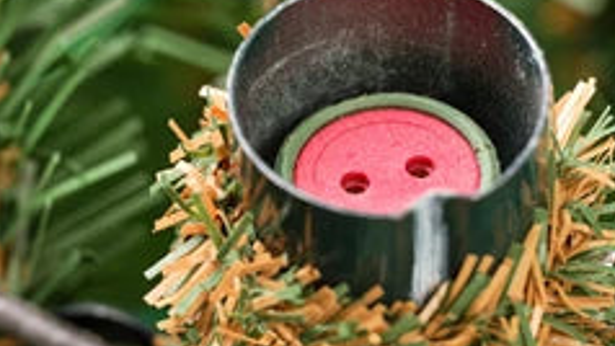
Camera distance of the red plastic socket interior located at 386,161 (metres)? about 0.245 m
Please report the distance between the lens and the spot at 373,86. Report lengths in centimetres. about 25.2 cm
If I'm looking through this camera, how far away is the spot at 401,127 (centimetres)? about 24.8 cm
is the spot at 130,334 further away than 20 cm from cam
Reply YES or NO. YES
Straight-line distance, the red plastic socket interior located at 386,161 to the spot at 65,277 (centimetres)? about 6.6 cm
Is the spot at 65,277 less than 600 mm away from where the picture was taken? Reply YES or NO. YES
